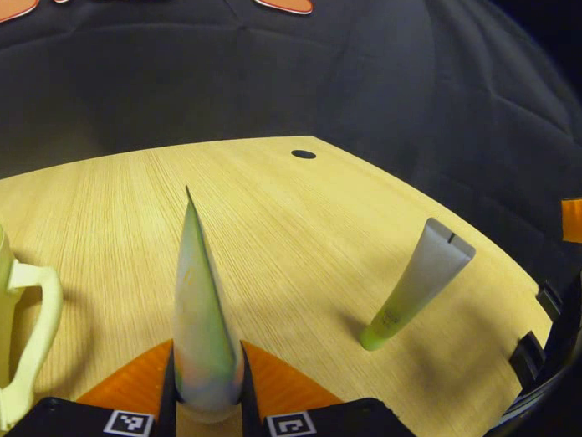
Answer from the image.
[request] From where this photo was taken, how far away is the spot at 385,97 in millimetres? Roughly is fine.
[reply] Estimated at 778mm.
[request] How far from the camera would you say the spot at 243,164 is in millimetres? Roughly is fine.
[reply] Roughly 492mm.
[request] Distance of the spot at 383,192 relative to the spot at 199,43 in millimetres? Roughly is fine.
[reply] Best guess: 483mm.
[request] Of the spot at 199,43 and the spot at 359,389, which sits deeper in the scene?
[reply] The spot at 199,43 is further.
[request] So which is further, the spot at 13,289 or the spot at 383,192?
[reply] The spot at 383,192, by depth.
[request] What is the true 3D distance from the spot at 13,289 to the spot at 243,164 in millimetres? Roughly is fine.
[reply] That's roughly 435mm.
